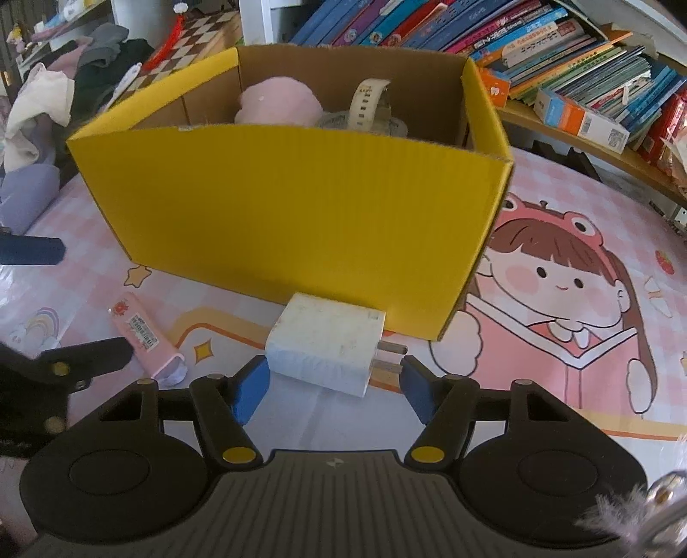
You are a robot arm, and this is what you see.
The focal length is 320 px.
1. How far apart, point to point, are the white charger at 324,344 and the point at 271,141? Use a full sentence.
Measured point to point, the white charger at 324,344 and the point at 271,141 are 8.8cm apart.
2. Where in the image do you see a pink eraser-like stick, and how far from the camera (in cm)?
144,339, 16.4cm
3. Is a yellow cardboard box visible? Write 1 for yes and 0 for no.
1
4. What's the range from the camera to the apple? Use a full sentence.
There isn't an apple in this view.
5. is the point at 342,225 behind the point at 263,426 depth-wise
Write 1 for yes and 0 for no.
0
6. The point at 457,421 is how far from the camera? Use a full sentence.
Along the camera's viewing axis, the point at 457,421 is 7.0cm out.
